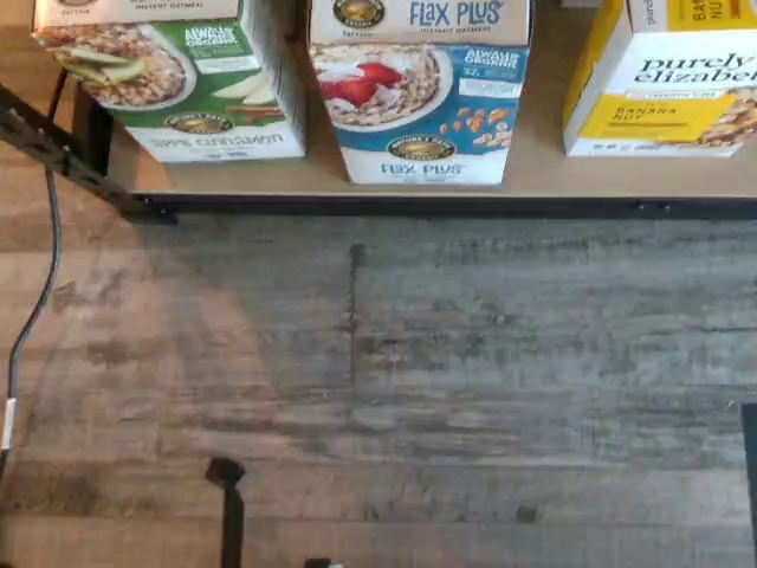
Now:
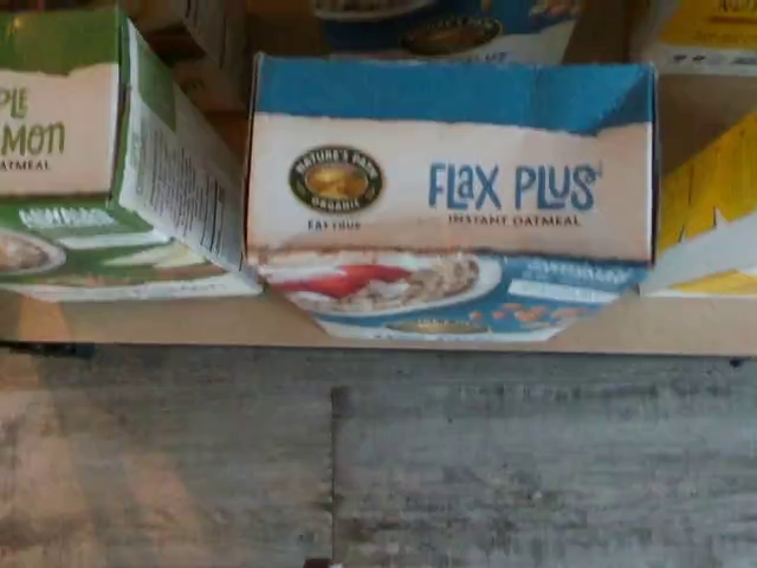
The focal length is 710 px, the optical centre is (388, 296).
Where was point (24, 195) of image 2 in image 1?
[189, 20]
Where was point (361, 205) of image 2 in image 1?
[372, 23]
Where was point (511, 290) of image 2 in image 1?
[460, 90]
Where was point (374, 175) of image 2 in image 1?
[379, 8]
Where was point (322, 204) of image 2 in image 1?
[351, 23]
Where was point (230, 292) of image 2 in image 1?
[284, 152]
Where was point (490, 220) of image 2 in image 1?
[443, 31]
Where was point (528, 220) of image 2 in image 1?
[464, 30]
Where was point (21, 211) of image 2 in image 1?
[187, 30]
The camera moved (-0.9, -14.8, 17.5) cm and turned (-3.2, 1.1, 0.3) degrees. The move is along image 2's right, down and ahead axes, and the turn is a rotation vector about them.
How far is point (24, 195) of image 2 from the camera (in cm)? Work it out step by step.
Same point in image 1: (189, 20)
Lens distortion: small
With the camera's turn undone = (189, 20) rotated by (3.2, -1.1, -0.3) degrees = (168, -27)
Disparity in y = -27 - 195 = -222 px
Pixels from centre = -27 - 296 = -323 px
Depth = (focal length * move down - pixels from centre * move ahead) / disparity = (710 * (-14.8) - (-323) * 17.5) / (-222) = (-10508 - (-5652.5)) / (-222) = -4855.5 / (-222) = 21.9 cm
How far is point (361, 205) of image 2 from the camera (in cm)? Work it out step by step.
Same point in image 1: (372, 23)
Lens distortion: small
With the camera's turn undone = (372, 23) rotated by (3.2, -1.1, -0.3) degrees = (356, -24)
Disparity in y = -24 - 205 = -229 px
Pixels from centre = -24 - 296 = -320 px
Depth = (focal length * move down - pixels from centre * move ahead) / disparity = (710 * (-14.8) - (-320) * 17.5) / (-229) = (-10508 - (-5600)) / (-229) = -4908 / (-229) = 21.4 cm
